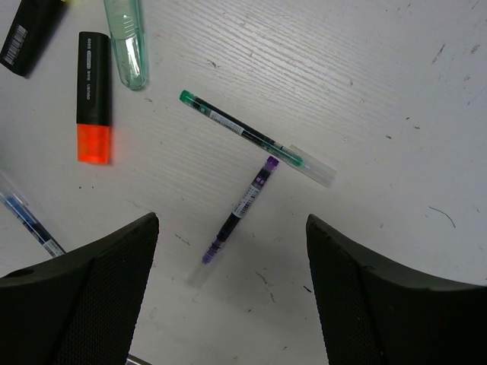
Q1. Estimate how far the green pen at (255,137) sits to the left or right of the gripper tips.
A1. Should be 1.5 cm to the right.

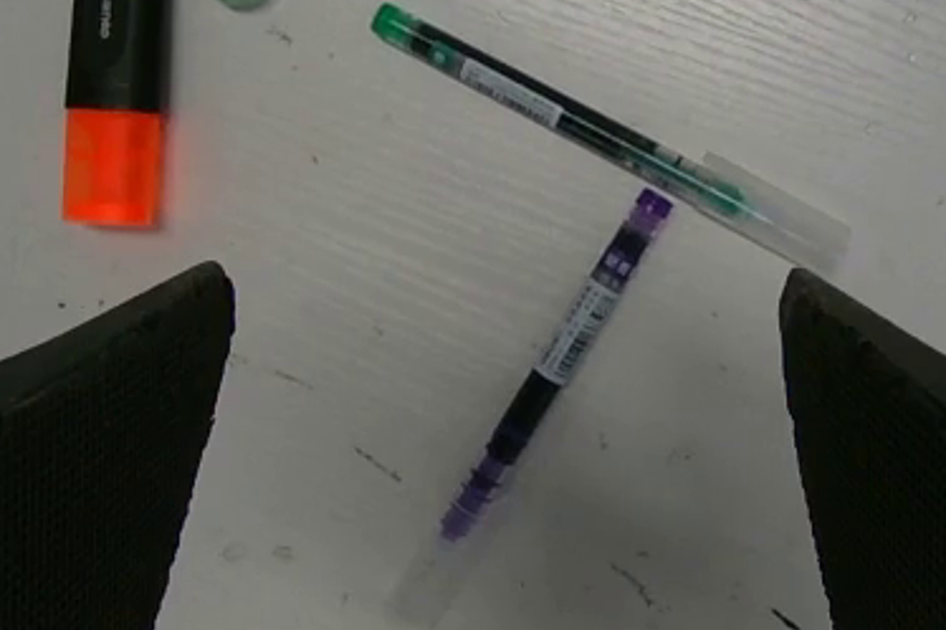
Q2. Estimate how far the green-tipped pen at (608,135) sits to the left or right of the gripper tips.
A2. Should be 2.3 cm to the right.

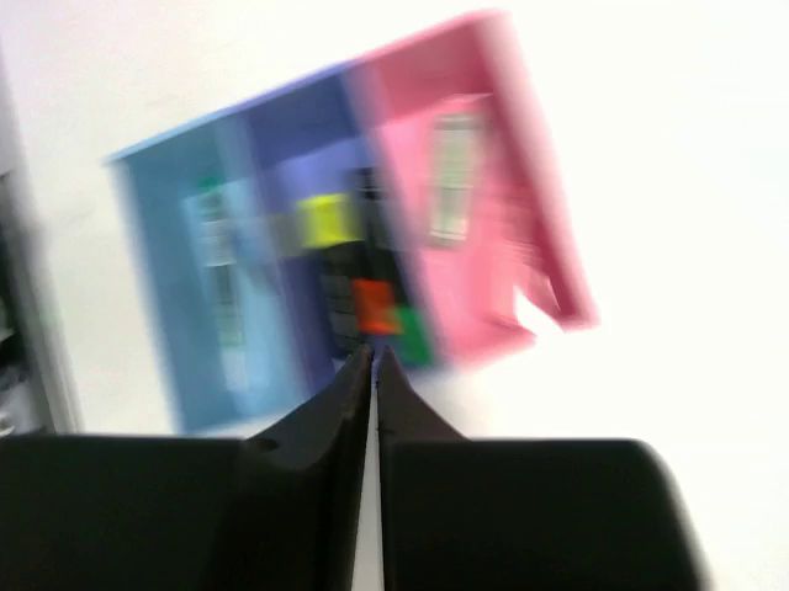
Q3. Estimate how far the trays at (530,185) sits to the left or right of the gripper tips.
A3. Should be 8.5 cm to the right.

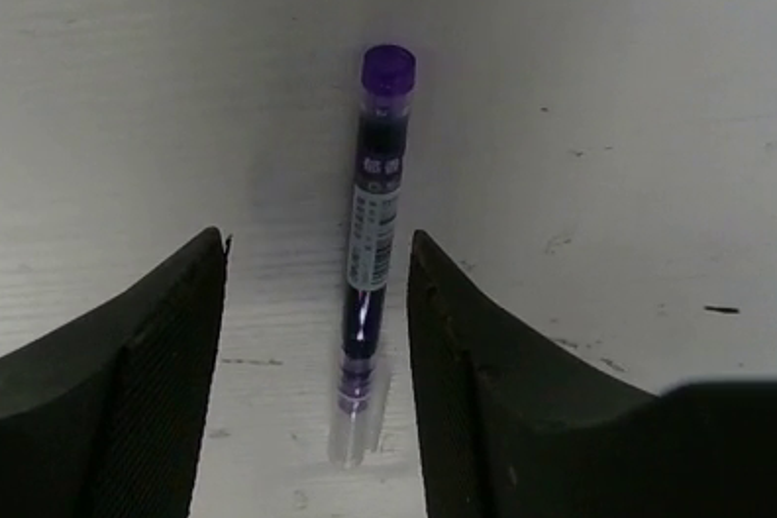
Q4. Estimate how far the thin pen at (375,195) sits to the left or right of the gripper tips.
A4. Should be 1.2 cm to the right.

